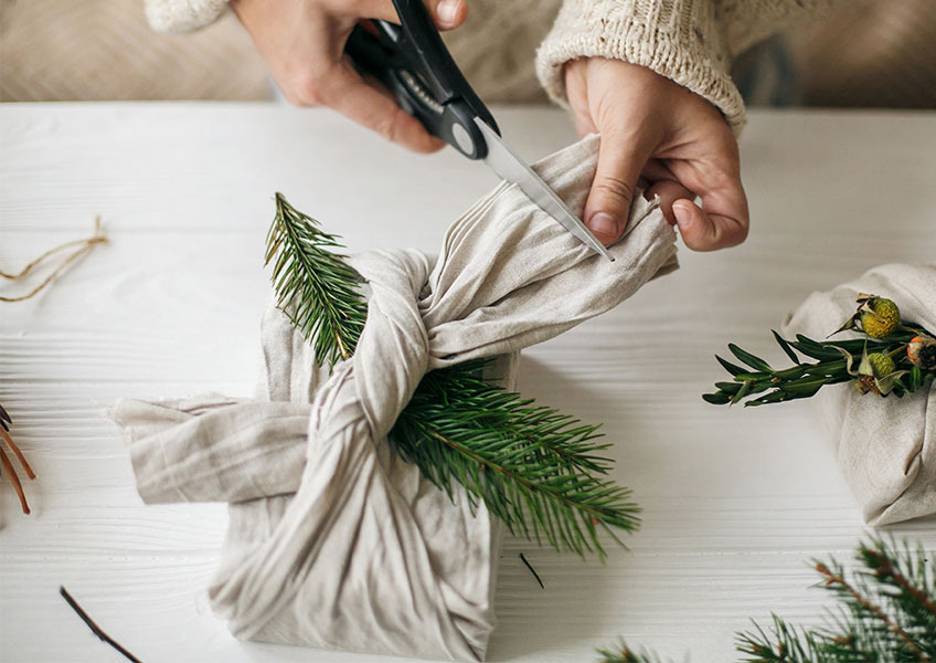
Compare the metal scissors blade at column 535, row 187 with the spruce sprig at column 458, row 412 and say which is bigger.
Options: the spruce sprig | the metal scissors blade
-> the spruce sprig
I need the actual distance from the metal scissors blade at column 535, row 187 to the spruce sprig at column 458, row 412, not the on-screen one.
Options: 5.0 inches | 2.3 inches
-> 5.0 inches
